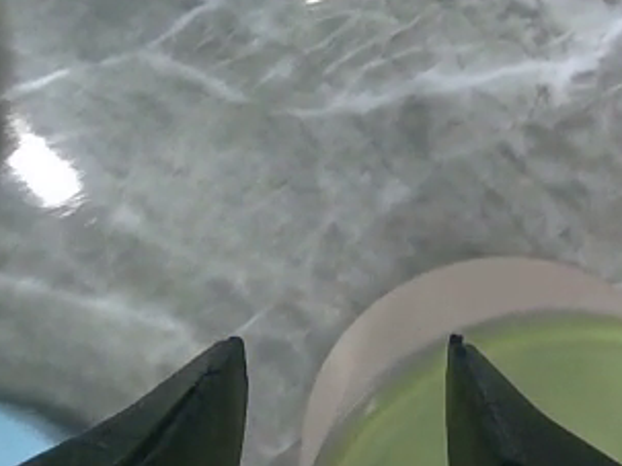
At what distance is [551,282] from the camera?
0.227 metres

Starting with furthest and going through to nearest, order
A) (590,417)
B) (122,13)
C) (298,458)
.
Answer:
(298,458), (122,13), (590,417)

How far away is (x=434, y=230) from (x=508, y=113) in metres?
0.039

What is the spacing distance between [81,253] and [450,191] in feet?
0.346

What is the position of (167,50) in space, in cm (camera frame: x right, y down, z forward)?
(-3.8, -4.8, 21.9)

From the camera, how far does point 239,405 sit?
14.5 centimetres

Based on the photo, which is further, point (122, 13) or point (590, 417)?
point (122, 13)

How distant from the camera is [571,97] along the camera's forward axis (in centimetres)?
22.1

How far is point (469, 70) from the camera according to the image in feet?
0.720

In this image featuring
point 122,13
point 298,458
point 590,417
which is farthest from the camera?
point 298,458

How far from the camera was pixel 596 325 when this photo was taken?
162mm

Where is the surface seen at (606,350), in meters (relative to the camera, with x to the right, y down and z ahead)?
(0.061, 0.024, 0.162)

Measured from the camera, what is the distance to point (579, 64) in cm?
21.9

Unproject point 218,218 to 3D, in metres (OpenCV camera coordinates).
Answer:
(-0.026, -0.004, 0.229)

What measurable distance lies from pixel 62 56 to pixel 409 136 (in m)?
0.095

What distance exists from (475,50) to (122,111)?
0.318 feet

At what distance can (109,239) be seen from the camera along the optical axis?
9.10 inches

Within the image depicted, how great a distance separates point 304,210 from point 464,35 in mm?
65

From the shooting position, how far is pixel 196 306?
9.26 inches

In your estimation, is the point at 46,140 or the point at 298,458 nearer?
the point at 46,140

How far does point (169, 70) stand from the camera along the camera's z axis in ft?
0.724

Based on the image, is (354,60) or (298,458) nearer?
(354,60)

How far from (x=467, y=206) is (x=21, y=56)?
0.416ft
